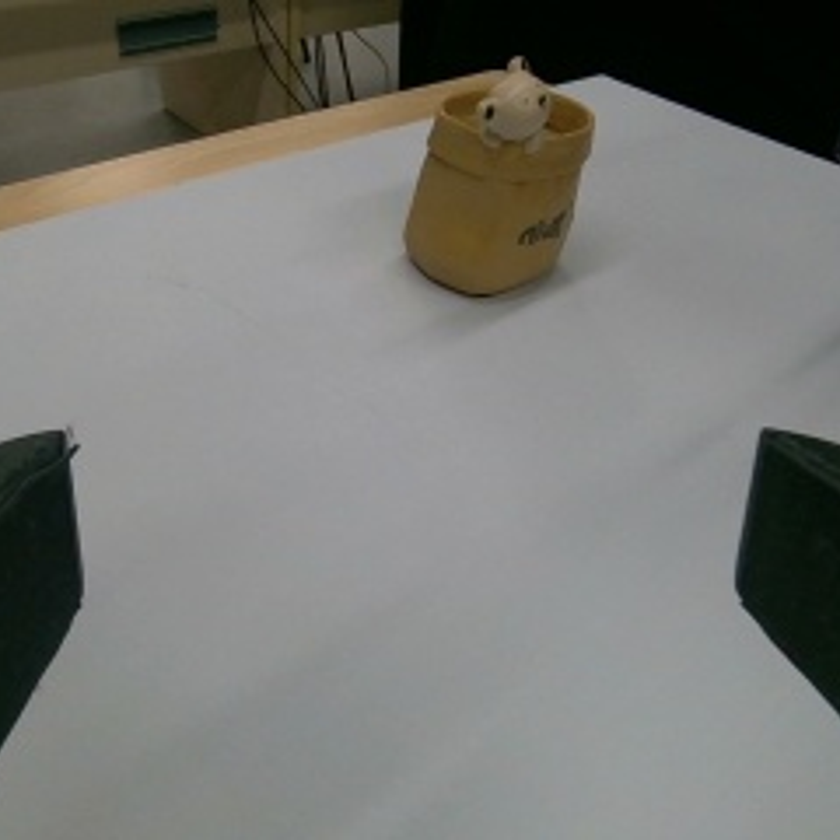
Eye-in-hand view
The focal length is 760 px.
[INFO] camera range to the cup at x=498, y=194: 337 millimetres
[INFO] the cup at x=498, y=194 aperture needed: 72 millimetres
